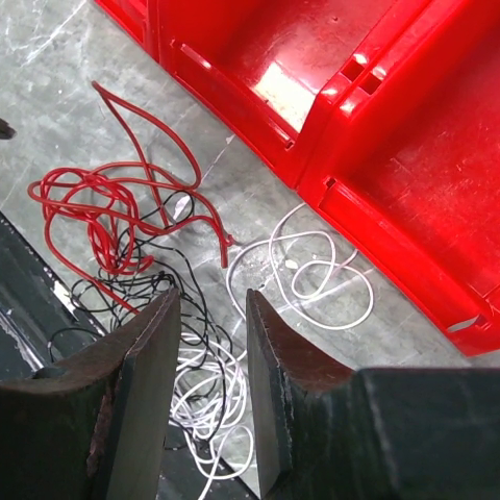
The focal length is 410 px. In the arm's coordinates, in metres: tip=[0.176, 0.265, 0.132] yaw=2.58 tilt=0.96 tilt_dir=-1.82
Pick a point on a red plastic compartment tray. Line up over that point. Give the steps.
Red plastic compartment tray: pixel (425, 72)
Where the gripper would land: (297, 280)
Gap right in the picture ~ 0.073 m
Gap up in the picture ~ 0.098 m
Picture right, in the arm's axes = (cos(yaw), sin(yaw)) = (cos(2.58), sin(2.58)) = (-0.846, 0.533)
Picture up, in the arm's axes = (-sin(yaw), cos(yaw)) = (-0.533, -0.846)
Move = gap right * picture right + gap up * picture up = 0.073 * (-0.846, 0.533) + 0.098 * (-0.533, -0.846) = (-0.114, -0.044) m
Target = tip + move = (0.176, 0.265) + (-0.114, -0.044) = (0.062, 0.221) m
Distance to move = sqrt((-0.114)**2 + (-0.044)**2) = 0.122 m
Lined up before the move (within 0.02 m)? 0.122 >= 0.02, so no
